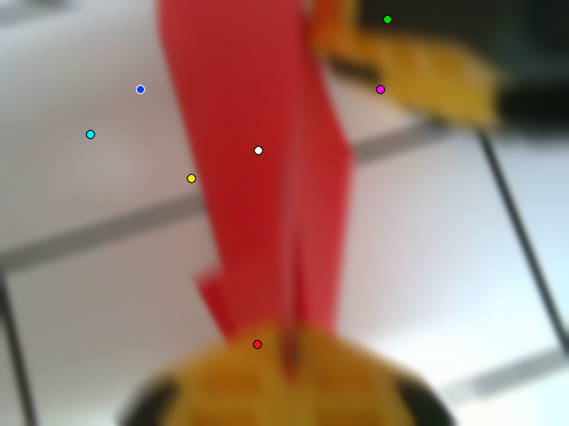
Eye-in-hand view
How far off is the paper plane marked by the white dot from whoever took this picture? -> around 140 mm
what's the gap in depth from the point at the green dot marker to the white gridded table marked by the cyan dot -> around 59 mm
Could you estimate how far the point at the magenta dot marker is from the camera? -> around 129 mm
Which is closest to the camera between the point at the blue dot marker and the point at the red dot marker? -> the point at the red dot marker
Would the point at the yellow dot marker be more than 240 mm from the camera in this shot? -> no
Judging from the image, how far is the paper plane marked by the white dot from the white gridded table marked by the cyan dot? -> around 68 mm
